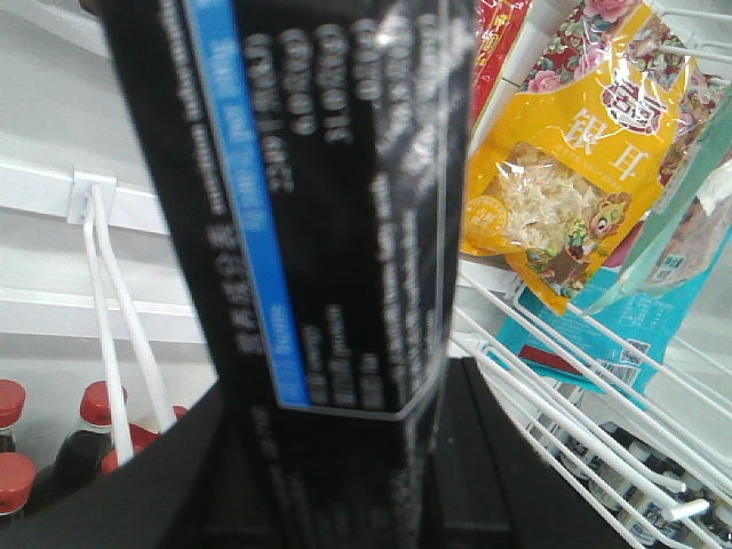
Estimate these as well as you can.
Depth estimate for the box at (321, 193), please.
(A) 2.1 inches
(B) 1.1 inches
(A) 2.1 inches
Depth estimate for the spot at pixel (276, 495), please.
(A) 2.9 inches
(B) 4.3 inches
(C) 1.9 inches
(A) 2.9 inches
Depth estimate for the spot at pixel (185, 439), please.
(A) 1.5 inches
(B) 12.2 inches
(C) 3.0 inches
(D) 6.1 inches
(C) 3.0 inches
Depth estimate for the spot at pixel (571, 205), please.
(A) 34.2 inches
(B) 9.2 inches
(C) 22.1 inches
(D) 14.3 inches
(C) 22.1 inches
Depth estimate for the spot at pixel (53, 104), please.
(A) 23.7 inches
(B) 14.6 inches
(B) 14.6 inches
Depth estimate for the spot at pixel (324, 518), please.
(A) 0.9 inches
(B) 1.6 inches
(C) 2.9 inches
(C) 2.9 inches
